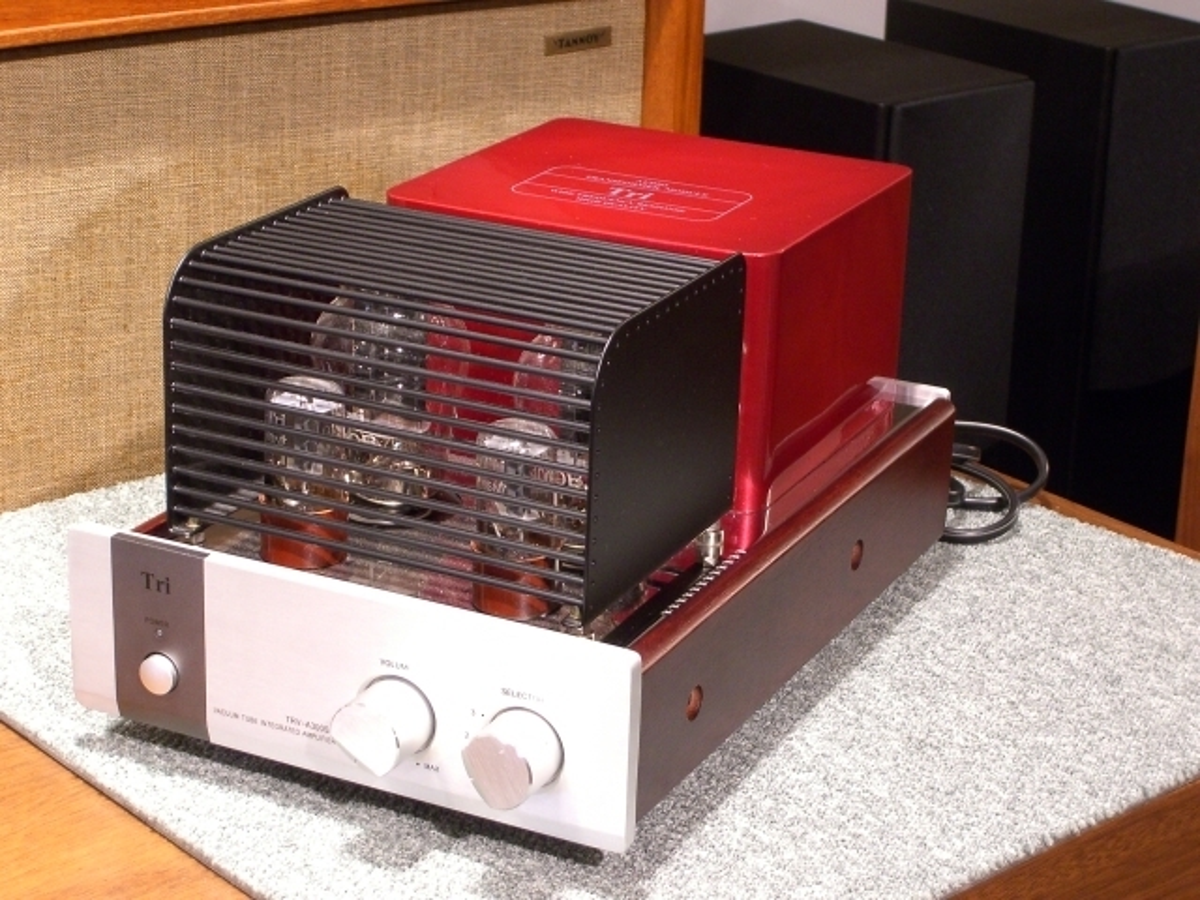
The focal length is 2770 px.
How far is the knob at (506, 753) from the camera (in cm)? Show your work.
Endpoints: (472, 785), (552, 727)
Actual size: about 3.5 cm
Apparent size = sqrt((552 - 472)^2 + (785 - 727)^2) = 99 px
Depth = focal length * actual size / apparent size = 2770 * 3.5 / 99 = 97.9 cm
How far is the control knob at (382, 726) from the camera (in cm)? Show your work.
Endpoints: (349, 757), (422, 692)
Actual size: about 3.5 cm
Apparent size = sqrt((422 - 349)^2 + (757 - 692)^2) = 98 px
Depth = focal length * actual size / apparent size = 2770 * 3.5 / 98 = 98.9 cm
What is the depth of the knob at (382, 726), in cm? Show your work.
Endpoints: (349, 757), (422, 692)
Actual size: about 3.5 cm
Apparent size = sqrt((422 - 349)^2 + (757 - 692)^2) = 98 px
Depth = focal length * actual size / apparent size = 2770 * 3.5 / 98 = 98.9 cm
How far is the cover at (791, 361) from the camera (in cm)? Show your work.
Endpoints: (394, 186), (749, 545)
Actual size: about 21.9 cm
Apparent size = sqrt((749 - 394)^2 + (545 - 186)^2) = 505 px
Depth = focal length * actual size / apparent size = 2770 * 21.9 / 505 = 120.1 cm
